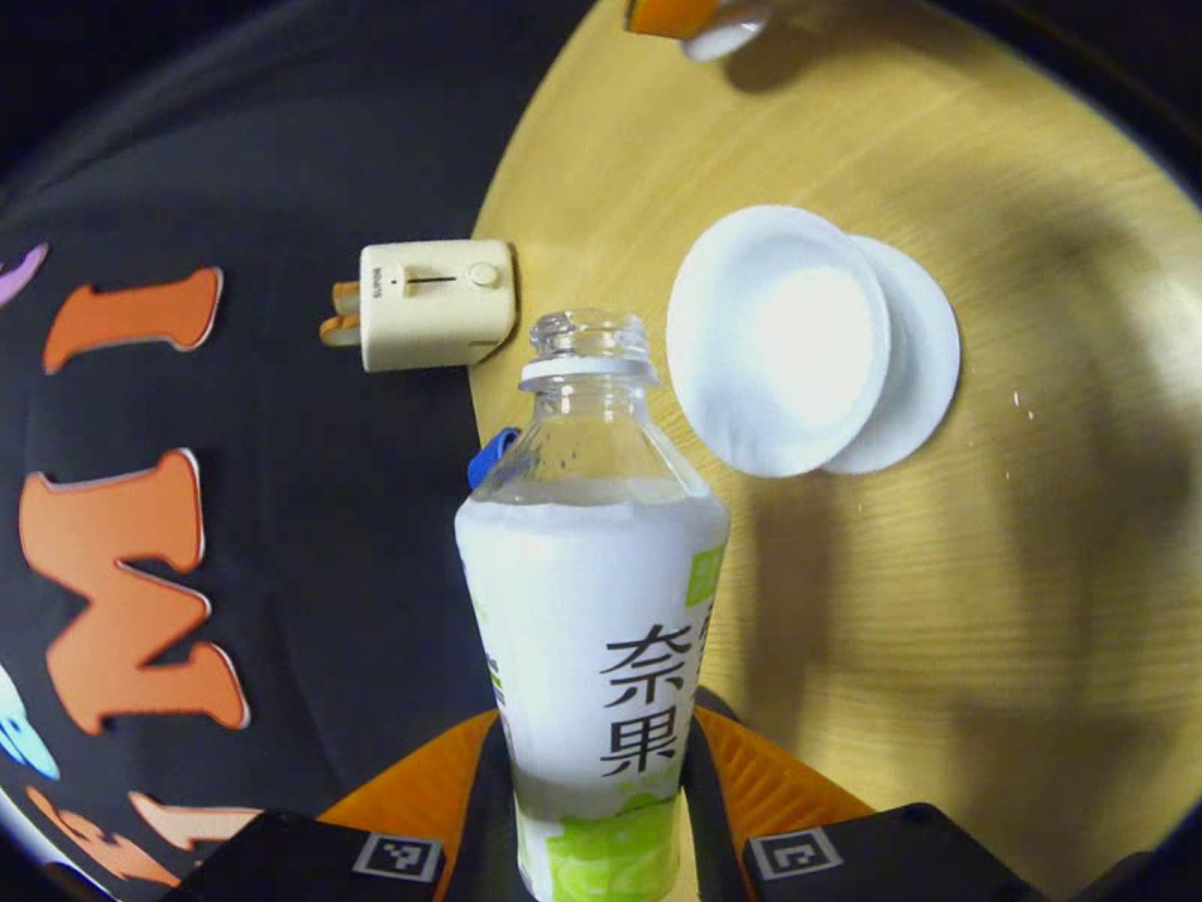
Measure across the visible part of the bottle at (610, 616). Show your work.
Real size ~ 4.6 cm
Edges: (472, 595), (705, 631)
Size in pixels = sqrt((705 - 472)**2 + (631 - 595)**2) = 236 px
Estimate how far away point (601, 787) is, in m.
0.095
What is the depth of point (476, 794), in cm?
8.9
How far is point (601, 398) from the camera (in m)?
0.095
